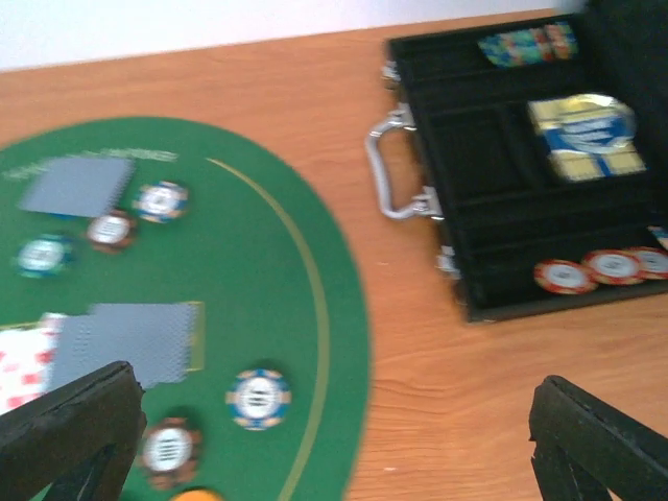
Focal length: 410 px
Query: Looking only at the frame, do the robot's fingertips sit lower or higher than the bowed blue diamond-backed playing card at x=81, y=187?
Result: lower
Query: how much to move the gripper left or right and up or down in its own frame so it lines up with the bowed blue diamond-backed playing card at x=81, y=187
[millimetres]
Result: 245 millimetres to the left, 41 millimetres down
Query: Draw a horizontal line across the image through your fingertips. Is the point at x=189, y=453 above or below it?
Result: below
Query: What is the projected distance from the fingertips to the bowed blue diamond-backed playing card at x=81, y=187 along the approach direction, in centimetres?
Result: around 29.5 centimetres
